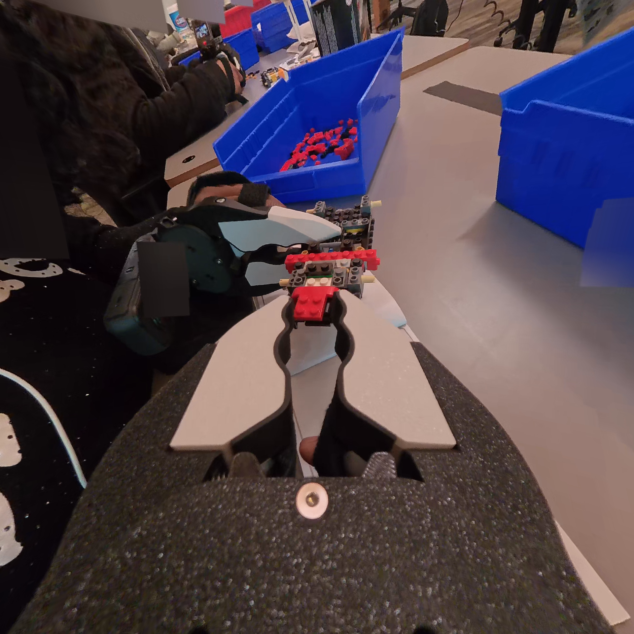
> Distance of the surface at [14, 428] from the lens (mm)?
146 mm
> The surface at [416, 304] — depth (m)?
0.249 m
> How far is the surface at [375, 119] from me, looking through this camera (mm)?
346 mm
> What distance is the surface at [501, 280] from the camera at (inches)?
9.4 in
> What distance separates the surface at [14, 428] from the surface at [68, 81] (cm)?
67.6 cm
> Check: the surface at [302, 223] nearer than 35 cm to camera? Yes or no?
yes
